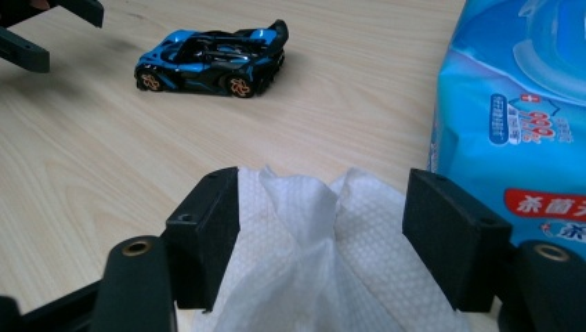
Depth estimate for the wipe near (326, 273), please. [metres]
0.135
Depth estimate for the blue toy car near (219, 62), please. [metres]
0.238
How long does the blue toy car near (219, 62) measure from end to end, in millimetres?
133
